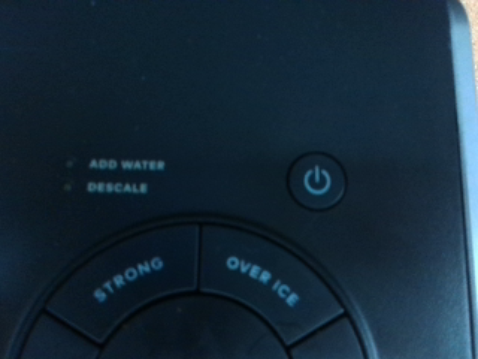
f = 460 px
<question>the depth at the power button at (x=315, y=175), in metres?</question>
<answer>about 0.094 m</answer>
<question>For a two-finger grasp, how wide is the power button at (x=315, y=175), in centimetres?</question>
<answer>about 1.1 cm</answer>
